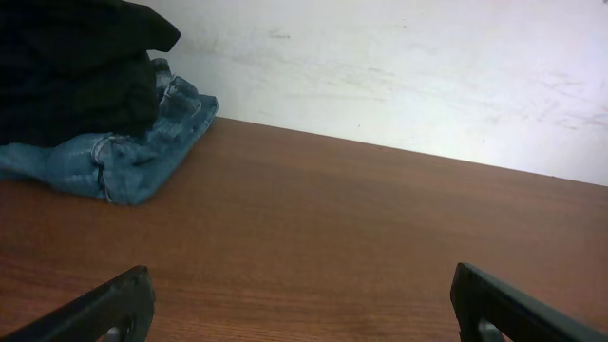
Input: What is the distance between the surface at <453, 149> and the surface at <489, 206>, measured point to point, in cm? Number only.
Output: 17.1
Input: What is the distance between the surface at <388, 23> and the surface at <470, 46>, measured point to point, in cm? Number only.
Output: 15.6
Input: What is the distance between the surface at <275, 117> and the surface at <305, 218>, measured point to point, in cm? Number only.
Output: 28.0
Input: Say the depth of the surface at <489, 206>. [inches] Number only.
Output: 20.2
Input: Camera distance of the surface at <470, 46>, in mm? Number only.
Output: 543
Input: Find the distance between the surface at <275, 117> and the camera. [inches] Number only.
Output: 24.1
